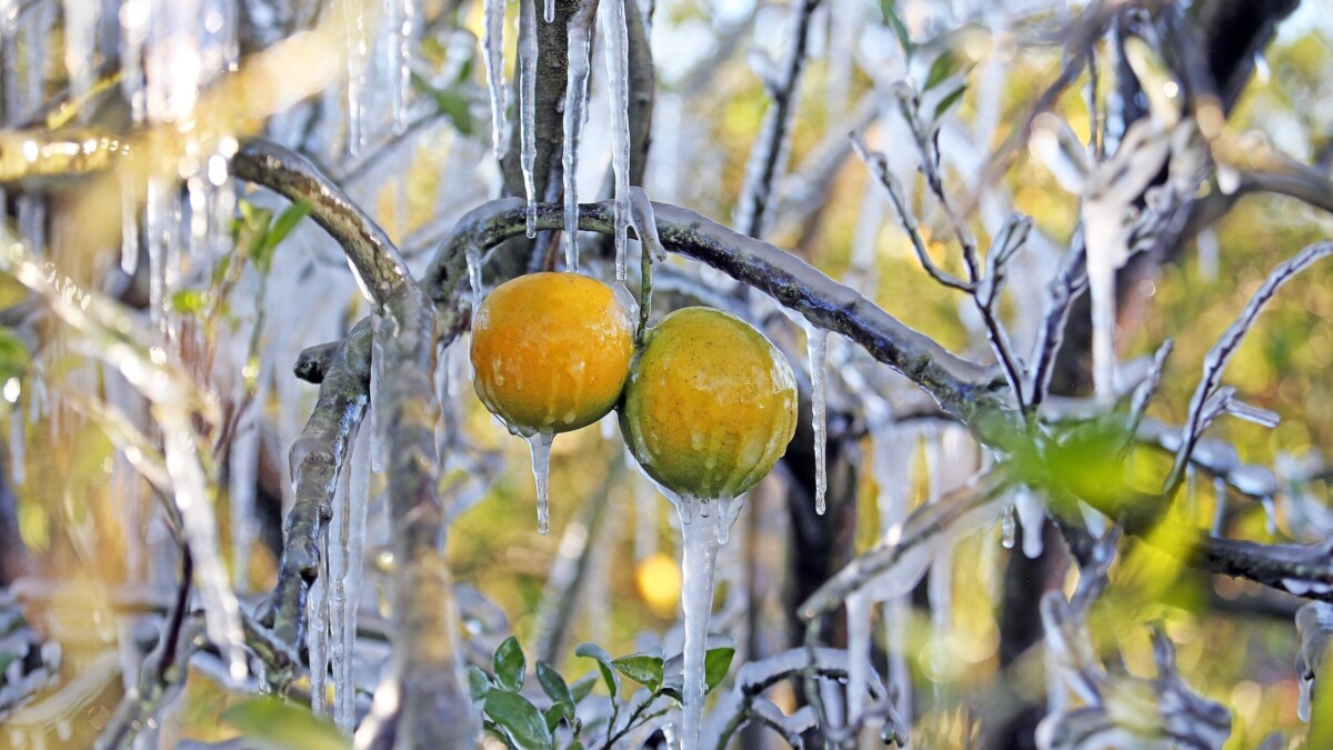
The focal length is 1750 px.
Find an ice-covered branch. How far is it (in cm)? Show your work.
Pixel: (408, 450)
Opposite edges: (307, 161), (440, 743)
Apparent size = sqrt((440 - 307)^2 + (743 - 161)^2) = 597 px
Real size: about 18.6 cm
Distance = focal length * real size / apparent size = 1750 * 18.6 / 597 = 54.5 cm
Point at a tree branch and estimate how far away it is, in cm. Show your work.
Pixel: (764, 276)
Opposite edges: (472, 211), (1000, 379)
Apparent size = sqrt((1000 - 472)^2 + (379 - 211)^2) = 554 px
Real size: about 22.7 cm
Distance = focal length * real size / apparent size = 1750 * 22.7 / 554 = 71.7 cm
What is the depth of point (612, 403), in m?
0.73
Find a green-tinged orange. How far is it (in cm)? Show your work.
Pixel: (708, 405)
Opposite edges: (704, 307), (712, 497)
Apparent size = sqrt((712 - 704)^2 + (497 - 307)^2) = 190 px
Real size: about 7.8 cm
Distance = focal length * real size / apparent size = 1750 * 7.8 / 190 = 71.8 cm
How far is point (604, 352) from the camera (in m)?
0.71
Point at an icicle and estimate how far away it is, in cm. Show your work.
Pixel: (338, 589)
Opposite edges: (332, 715), (353, 447)
Apparent size = sqrt((353 - 332)^2 + (715 - 447)^2) = 269 px
Real size: about 10.5 cm
Distance = focal length * real size / apparent size = 1750 * 10.5 / 269 = 68.3 cm
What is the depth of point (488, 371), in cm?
71.5
